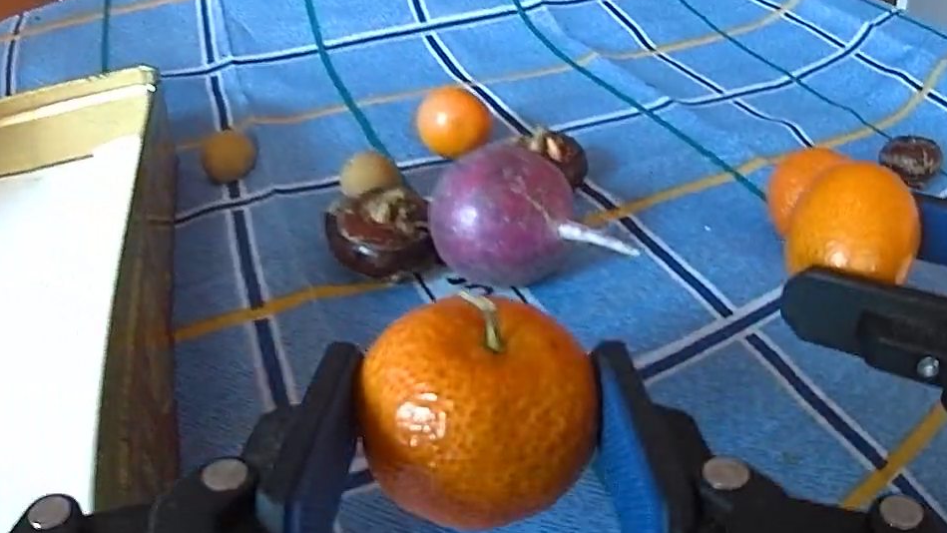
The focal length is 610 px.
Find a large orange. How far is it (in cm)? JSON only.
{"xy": [479, 396], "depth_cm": 9.5}
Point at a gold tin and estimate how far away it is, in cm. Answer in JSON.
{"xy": [46, 127], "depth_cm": 27.8}
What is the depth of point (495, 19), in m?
0.448
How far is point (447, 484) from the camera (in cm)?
9.2
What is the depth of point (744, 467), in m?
0.077
